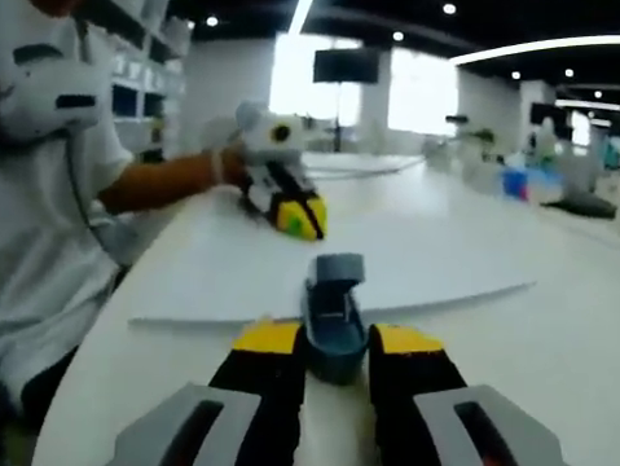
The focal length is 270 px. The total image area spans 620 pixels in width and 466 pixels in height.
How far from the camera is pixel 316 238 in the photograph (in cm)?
27.0

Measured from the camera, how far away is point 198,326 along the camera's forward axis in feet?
0.480

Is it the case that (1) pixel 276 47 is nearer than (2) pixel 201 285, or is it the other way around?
(2) pixel 201 285

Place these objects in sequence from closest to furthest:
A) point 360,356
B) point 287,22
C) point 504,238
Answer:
1. point 360,356
2. point 504,238
3. point 287,22

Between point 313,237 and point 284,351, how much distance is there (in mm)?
187

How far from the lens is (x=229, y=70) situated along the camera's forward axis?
3.703 m

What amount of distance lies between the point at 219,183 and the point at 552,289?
464mm

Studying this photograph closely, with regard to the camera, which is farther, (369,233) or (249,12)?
(249,12)

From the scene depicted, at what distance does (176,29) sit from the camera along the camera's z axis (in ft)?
8.189

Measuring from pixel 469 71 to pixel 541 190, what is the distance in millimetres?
5316

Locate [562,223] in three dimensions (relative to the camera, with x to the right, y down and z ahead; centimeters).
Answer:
(41.3, 0.0, 31.1)

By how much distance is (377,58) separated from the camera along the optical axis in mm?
1891

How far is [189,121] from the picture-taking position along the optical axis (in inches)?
152.01

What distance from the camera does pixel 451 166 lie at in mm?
716

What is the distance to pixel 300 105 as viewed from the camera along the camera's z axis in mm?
3979

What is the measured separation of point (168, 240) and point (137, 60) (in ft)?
8.071

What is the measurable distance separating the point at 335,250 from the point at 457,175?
612mm

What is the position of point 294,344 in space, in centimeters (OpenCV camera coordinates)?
(-0.6, 3.9, 9.0)

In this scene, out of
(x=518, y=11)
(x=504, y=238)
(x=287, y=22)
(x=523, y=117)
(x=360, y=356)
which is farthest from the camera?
(x=523, y=117)

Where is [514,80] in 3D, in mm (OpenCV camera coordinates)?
(4398, -3183, 4014)

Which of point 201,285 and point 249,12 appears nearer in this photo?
point 201,285

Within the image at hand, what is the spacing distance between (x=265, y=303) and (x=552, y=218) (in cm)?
47.9

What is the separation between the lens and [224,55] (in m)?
3.610
